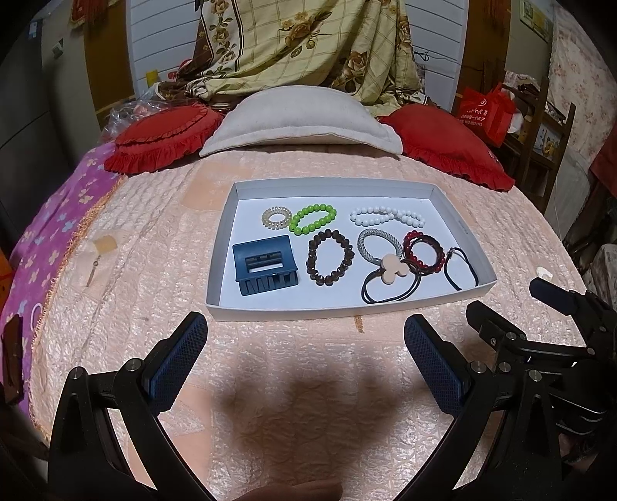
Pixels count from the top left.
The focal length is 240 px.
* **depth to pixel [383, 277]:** 254 millimetres
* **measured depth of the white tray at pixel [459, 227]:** 302 millimetres
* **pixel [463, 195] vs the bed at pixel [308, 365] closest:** The bed at pixel [308, 365]
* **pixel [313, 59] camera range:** 671 millimetres
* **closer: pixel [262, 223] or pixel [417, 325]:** Pixel [417, 325]
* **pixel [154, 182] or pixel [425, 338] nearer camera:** Pixel [425, 338]
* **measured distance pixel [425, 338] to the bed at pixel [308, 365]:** 141 millimetres
